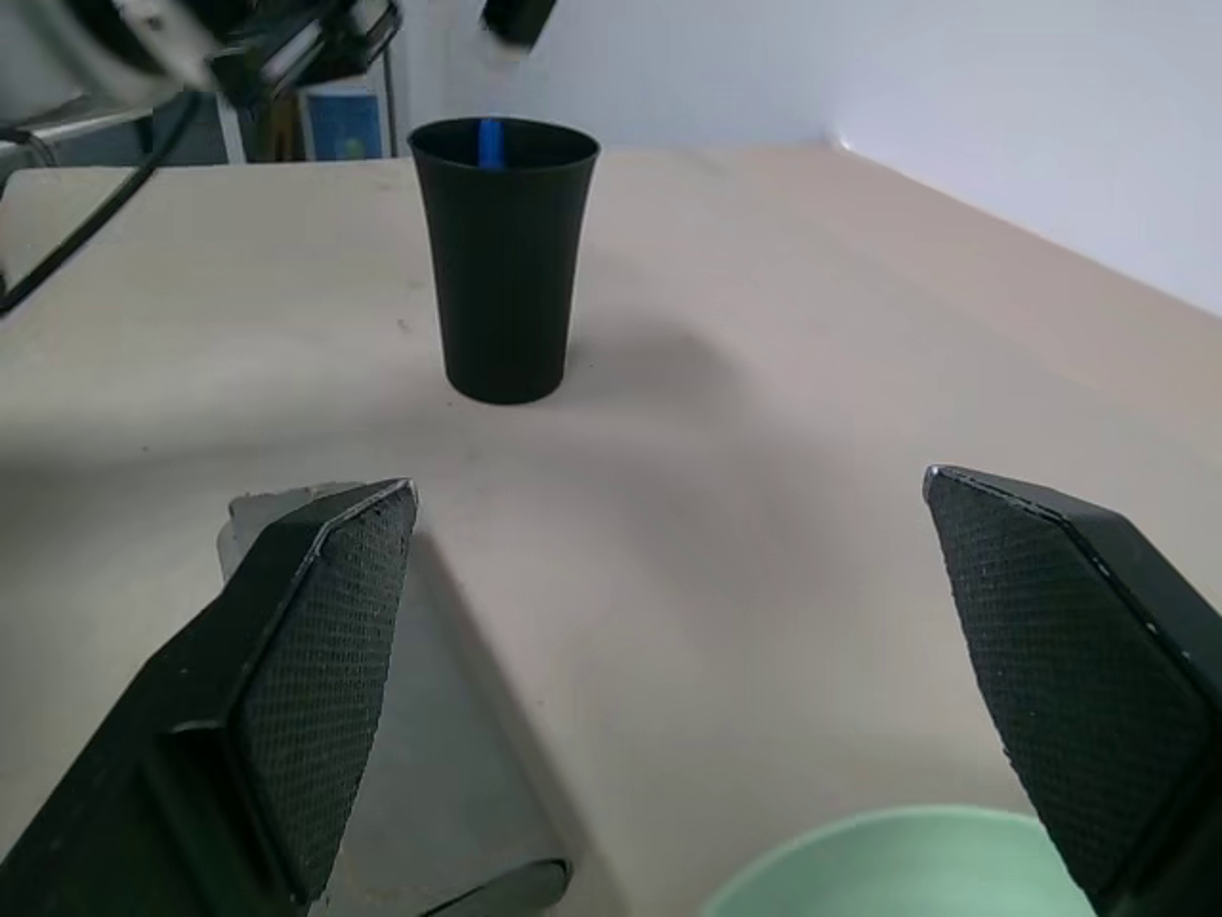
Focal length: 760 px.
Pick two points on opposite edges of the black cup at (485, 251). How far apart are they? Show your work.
Actual size ≈ 13.0 cm
Edge pixels: (462, 395), (508, 118)
Size in the image = sqrt((508 - 462)^2 + (395 - 118)^2) = 281 px
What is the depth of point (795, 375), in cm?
40.4
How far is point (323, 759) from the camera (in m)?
0.071
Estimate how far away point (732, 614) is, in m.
0.264
